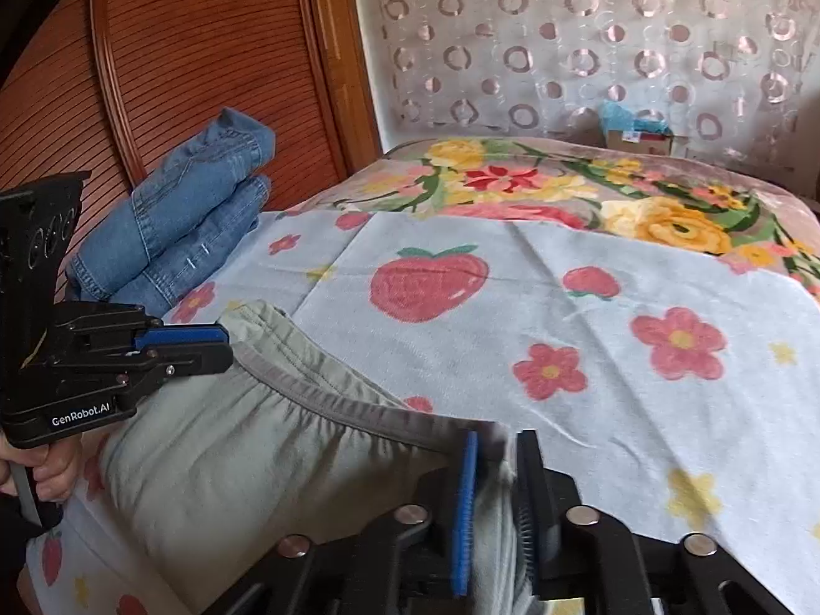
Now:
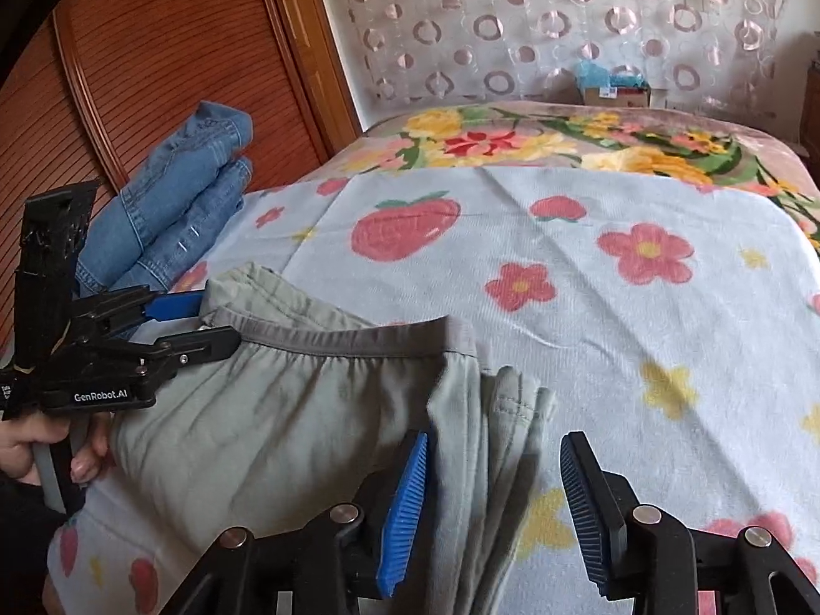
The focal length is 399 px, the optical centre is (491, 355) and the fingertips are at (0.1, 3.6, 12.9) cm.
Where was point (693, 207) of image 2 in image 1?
[726, 290]
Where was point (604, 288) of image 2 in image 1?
[636, 381]
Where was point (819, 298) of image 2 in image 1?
out of view
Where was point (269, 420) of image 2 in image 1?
[280, 485]
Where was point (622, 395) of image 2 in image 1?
[647, 503]
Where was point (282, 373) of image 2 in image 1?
[296, 433]
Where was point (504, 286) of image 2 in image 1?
[533, 370]
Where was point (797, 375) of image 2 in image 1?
[814, 482]
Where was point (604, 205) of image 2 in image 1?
[638, 282]
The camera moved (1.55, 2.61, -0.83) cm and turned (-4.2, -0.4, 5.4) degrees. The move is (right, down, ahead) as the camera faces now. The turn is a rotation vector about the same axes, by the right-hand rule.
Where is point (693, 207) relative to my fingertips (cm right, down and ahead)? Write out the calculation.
In image 1: (726, 290)
Lens distortion: too large to triangulate
Depth ≈ 22.9 cm
Right of the camera ≈ 13.5 cm
Down from the camera ≈ -9.9 cm
From the fingertips = (right, down, depth) - fingertips = (13.5, -9.9, 22.9) - (0.1, 3.6, 12.9) = (13.4, -13.5, 10.0) cm
Between the fingers? no
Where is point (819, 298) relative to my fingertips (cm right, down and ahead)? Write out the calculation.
In image 1: out of view, so can't triangulate
Depth ≈ 16.8 cm
Right of the camera ≈ 18.7 cm
Down from the camera ≈ -3.3 cm
From the fingertips = (right, down, depth) - fingertips = (18.7, -3.3, 16.8) - (0.1, 3.6, 12.9) = (18.6, -6.9, 3.9) cm
Between the fingers? no
